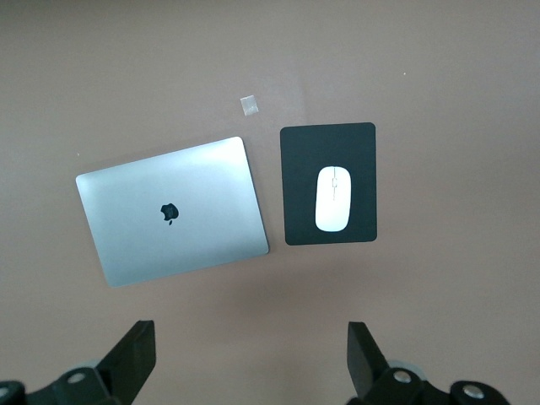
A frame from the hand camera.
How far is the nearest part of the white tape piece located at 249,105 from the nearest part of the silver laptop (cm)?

3.9

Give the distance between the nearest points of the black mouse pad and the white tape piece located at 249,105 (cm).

5.0

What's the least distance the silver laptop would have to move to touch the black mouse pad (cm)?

3.3

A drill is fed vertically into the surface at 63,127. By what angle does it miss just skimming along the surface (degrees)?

90

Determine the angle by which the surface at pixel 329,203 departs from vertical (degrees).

89

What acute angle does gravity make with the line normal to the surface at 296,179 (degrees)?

0

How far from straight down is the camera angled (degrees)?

8

